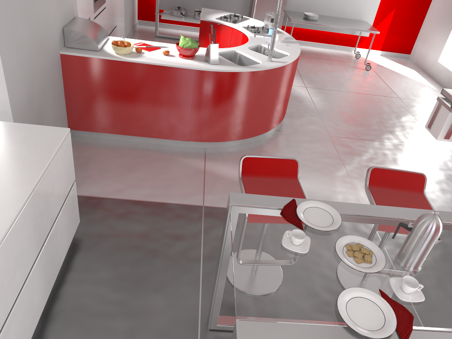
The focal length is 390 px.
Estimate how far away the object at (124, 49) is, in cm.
363.2
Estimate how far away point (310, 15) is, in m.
6.76
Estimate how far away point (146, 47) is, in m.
3.86
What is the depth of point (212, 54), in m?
3.67
